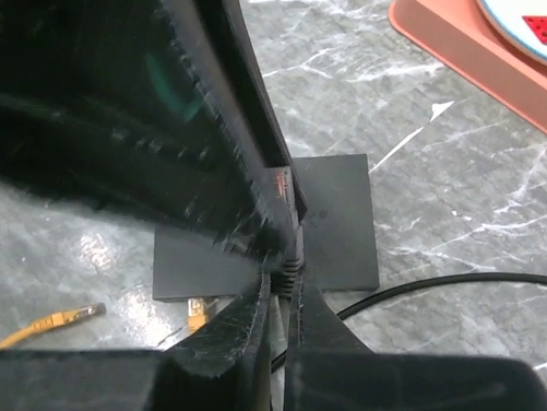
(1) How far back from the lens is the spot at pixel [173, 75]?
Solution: 3.2 in.
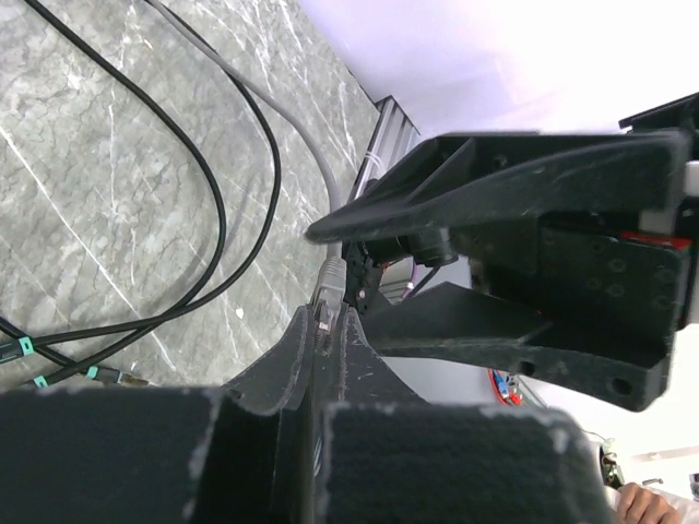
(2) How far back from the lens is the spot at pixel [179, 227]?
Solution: 14.9 in.
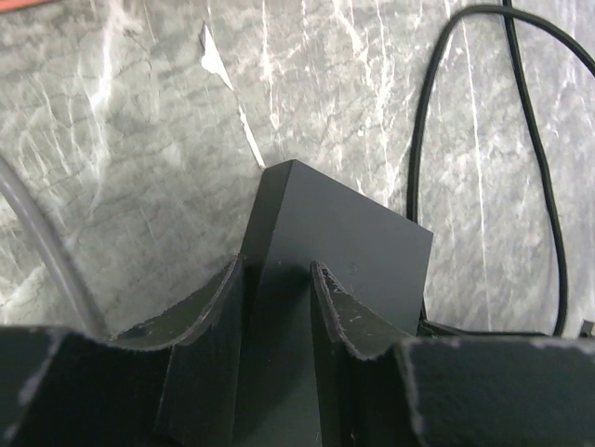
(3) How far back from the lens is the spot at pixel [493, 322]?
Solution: 11.1 in.
